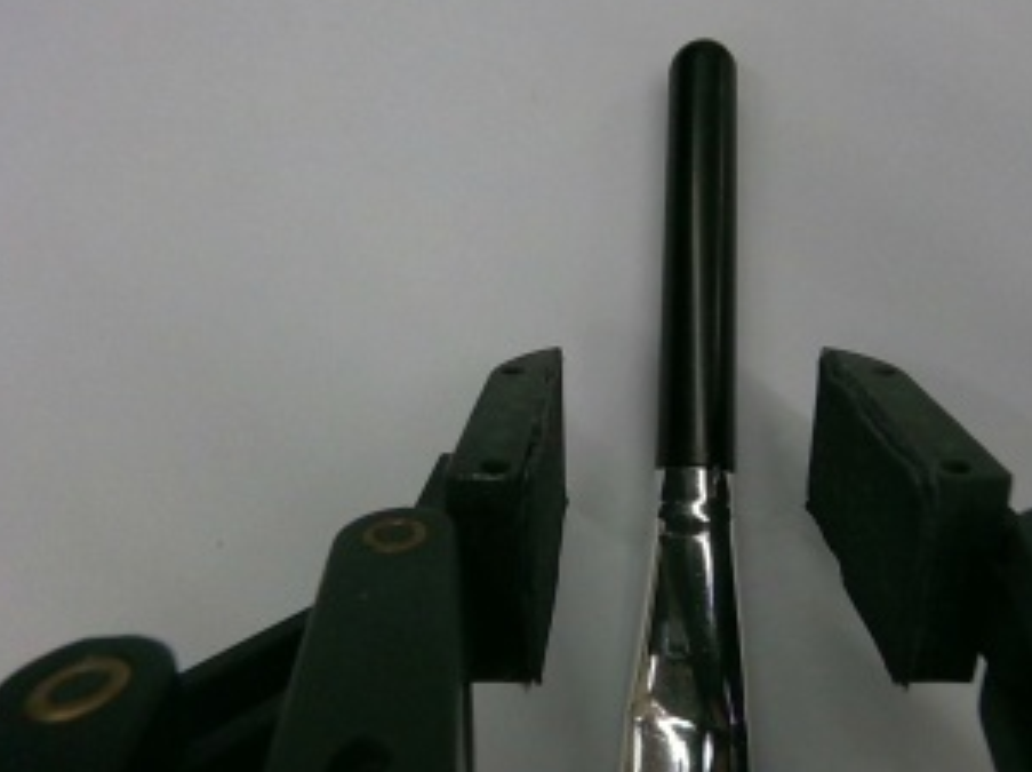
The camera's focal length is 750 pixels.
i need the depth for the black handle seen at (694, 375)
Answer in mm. approximately 111 mm
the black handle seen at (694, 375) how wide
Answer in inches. approximately 0.4 in
